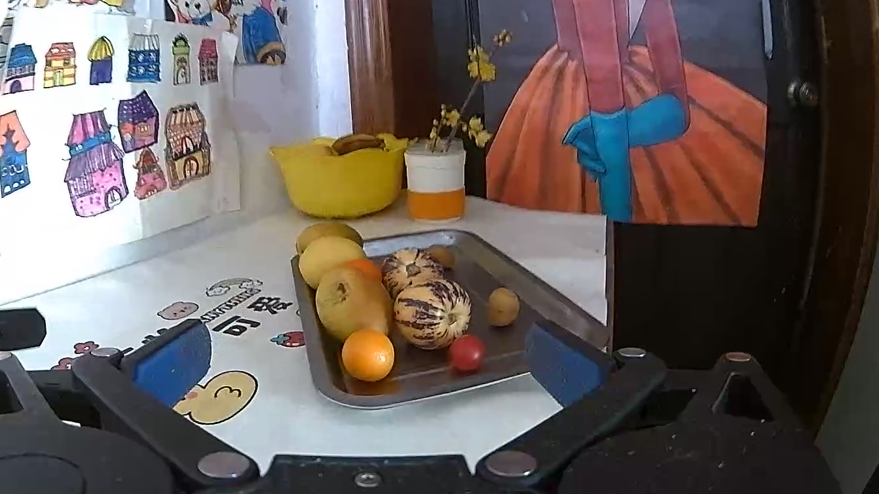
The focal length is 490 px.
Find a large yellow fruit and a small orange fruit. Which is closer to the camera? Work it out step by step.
Large yellow fruit: pixel (328, 252), depth: about 44.8 cm
Small orange fruit: pixel (368, 352), depth: about 31.2 cm
Compare the depths: 31.2 < 44.8
Closer: small orange fruit
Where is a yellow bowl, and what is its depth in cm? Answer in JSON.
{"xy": [357, 184], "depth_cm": 68.8}
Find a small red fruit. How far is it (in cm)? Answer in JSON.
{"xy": [466, 355], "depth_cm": 31.4}
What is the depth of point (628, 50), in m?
0.808
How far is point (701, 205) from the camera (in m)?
0.809
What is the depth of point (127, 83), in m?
0.541
